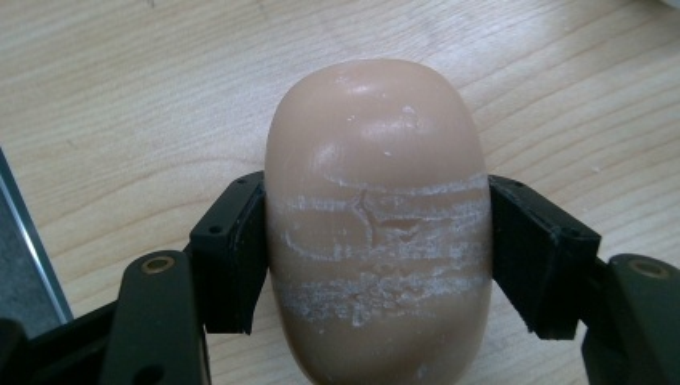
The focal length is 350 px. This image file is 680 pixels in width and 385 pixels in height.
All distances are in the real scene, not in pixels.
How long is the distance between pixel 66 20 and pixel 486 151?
0.153 metres

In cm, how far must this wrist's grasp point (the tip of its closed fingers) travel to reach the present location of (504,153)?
5.0

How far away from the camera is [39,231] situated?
5.02 inches

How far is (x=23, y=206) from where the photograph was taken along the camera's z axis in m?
0.127

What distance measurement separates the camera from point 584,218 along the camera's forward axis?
4.59 inches

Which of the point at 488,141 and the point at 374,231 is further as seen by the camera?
the point at 488,141

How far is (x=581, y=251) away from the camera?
0.063m

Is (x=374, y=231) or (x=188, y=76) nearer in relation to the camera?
(x=374, y=231)

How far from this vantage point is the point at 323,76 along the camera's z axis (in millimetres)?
75

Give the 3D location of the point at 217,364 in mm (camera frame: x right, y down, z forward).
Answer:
(-45, 63, 128)

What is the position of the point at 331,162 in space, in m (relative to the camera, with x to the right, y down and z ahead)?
(-0.002, -0.006, 0.068)

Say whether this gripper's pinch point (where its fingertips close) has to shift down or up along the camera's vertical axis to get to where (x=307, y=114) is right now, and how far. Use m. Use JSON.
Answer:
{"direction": "up", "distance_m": 0.023}

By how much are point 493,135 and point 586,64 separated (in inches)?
1.45

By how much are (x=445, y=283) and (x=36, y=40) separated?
156 mm

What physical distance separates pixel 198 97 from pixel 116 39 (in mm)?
36

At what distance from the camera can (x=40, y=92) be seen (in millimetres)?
123

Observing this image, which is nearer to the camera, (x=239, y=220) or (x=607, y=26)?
(x=239, y=220)

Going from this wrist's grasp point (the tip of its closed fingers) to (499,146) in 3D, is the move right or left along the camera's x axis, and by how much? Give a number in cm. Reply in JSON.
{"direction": "right", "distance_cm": 4.4}

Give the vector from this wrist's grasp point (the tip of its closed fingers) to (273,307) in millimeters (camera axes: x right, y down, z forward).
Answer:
(-33, 33, 11)

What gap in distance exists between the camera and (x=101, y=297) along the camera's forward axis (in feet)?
0.421

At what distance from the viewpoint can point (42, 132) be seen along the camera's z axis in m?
0.124

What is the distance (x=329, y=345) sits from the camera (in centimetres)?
7.5

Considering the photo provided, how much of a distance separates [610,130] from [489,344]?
8.3cm

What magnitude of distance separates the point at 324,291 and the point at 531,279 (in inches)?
1.63

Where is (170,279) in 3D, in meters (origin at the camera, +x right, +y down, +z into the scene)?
(-0.030, 0.015, 0.061)
